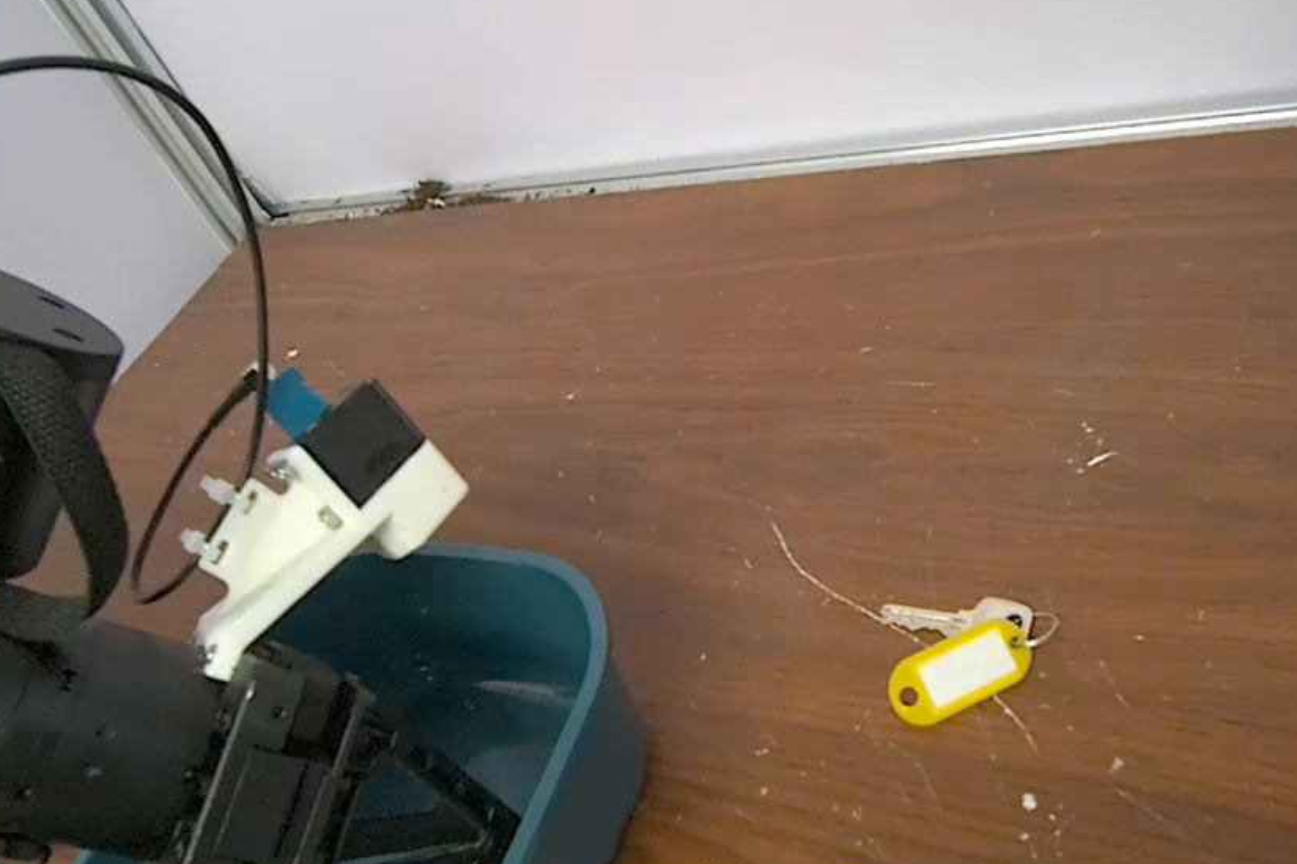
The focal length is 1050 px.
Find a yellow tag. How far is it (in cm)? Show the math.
Position in the image: (975, 664)
Edge pixels: (892, 704), (1024, 640)
Span in pixels = sqrt((1024 - 892)^2 + (704 - 640)^2) = 147 px
True span: about 4.9 cm
Distance = focal length * true span / span in pixels = 1050 * 4.9 / 147 = 35.0 cm
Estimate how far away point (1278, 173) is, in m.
0.472
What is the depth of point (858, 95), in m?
0.586
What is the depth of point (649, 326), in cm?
58.1
